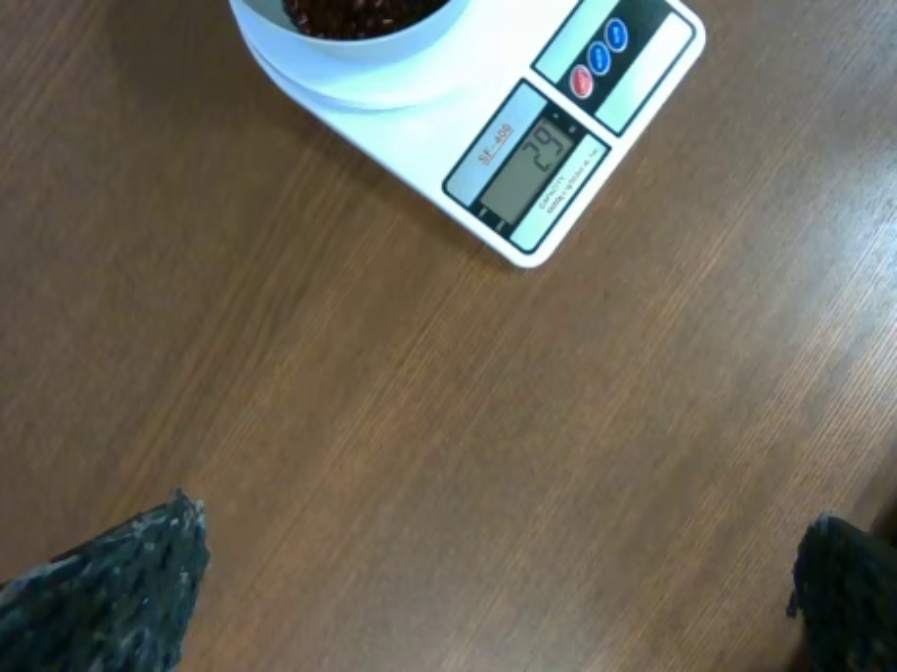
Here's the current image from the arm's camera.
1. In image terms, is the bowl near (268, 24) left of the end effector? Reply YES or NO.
YES
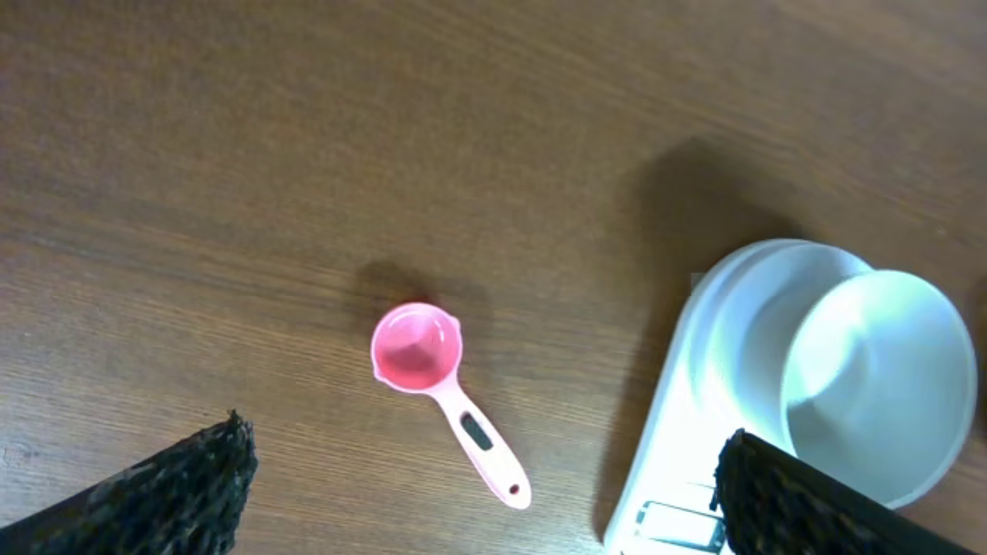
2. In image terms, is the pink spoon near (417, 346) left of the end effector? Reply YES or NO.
YES
